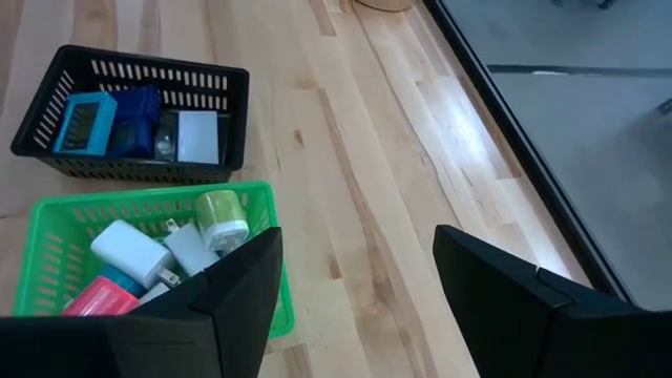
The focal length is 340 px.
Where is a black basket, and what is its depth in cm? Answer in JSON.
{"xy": [202, 87], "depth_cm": 33.0}
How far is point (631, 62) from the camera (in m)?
2.586
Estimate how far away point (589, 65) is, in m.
2.411
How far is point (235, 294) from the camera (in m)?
0.067
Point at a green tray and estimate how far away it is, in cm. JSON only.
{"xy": [70, 218], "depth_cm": 23.4}
